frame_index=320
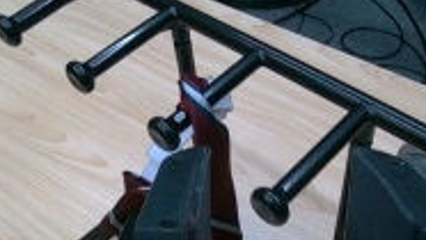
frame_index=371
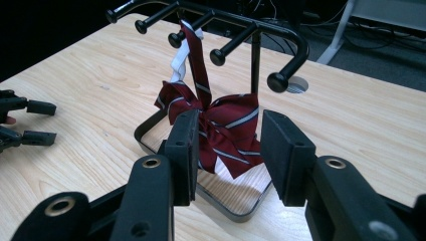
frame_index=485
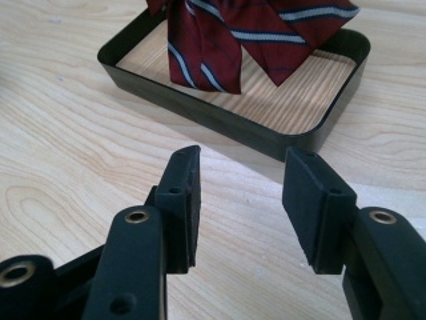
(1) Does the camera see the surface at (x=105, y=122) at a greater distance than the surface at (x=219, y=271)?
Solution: yes
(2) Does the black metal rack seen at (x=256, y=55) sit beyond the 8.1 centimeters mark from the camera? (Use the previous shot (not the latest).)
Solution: yes
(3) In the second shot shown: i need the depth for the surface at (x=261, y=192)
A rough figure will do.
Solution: about 27 centimeters
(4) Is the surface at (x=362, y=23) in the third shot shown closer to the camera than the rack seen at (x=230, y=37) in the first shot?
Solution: no
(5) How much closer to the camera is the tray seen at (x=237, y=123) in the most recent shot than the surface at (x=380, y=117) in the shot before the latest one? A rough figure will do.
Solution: 16 centimeters
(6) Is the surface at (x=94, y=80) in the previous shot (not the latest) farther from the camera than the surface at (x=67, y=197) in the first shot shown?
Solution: yes
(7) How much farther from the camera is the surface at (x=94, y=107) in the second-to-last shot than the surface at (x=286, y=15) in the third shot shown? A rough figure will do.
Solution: 25 centimeters
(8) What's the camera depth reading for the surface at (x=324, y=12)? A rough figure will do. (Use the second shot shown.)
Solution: about 172 centimeters
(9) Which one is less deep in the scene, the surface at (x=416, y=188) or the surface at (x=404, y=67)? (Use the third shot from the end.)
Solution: the surface at (x=416, y=188)
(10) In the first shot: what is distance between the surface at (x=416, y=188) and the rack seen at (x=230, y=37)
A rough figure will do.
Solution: about 12 centimeters
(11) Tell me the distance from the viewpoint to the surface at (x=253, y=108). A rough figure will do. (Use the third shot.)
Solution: about 20 centimeters
